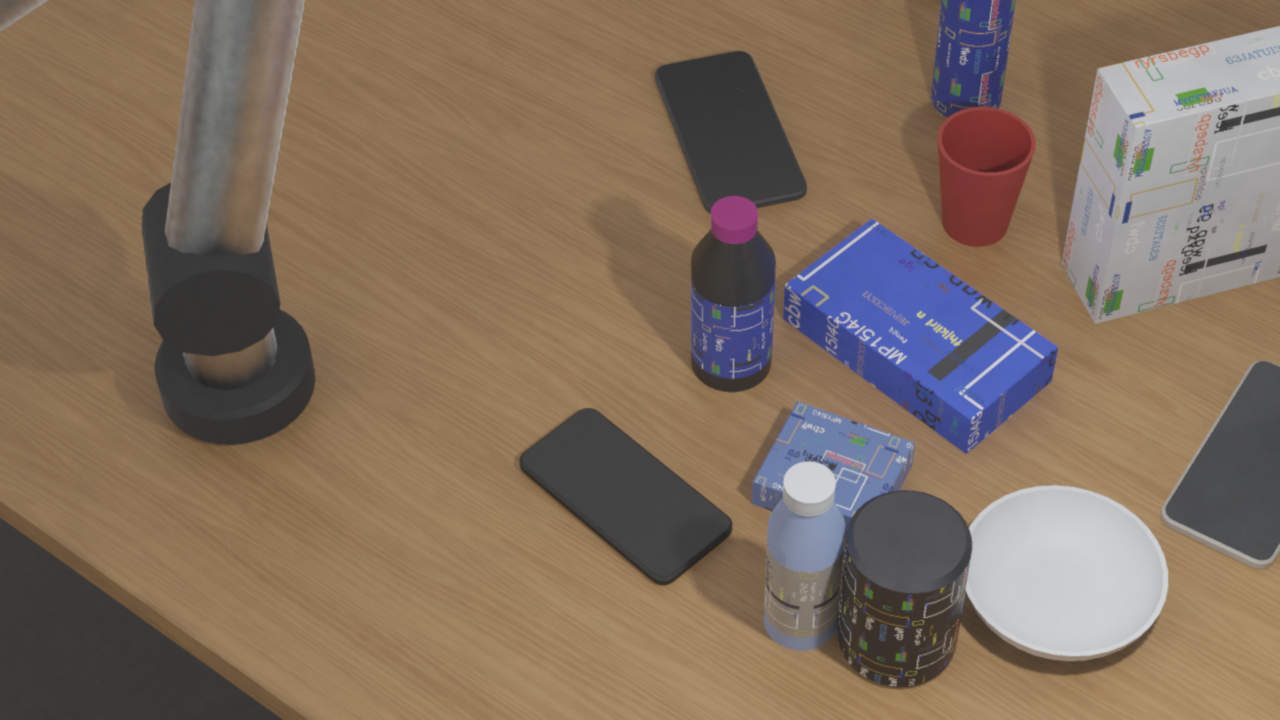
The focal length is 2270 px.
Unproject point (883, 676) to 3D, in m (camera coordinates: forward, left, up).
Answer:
(1.384, -0.148, -0.192)

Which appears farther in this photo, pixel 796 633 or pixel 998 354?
pixel 998 354

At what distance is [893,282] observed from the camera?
5.109ft

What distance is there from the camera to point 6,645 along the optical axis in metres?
2.51

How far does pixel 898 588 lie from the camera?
1.31 metres

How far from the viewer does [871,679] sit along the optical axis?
1392 mm

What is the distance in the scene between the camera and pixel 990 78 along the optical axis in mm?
1673

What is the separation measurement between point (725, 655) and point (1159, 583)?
27.2 centimetres

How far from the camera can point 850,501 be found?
1453mm

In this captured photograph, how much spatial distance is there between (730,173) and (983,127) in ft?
0.62

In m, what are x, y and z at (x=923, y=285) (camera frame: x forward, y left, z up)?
(1.555, -0.194, 0.051)

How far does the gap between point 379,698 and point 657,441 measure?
0.26 metres

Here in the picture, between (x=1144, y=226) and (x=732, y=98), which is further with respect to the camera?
(x=732, y=98)

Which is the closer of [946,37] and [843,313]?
[843,313]

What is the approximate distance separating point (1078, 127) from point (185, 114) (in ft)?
2.28

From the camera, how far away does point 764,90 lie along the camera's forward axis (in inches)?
67.87

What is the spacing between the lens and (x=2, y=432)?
60.41 inches
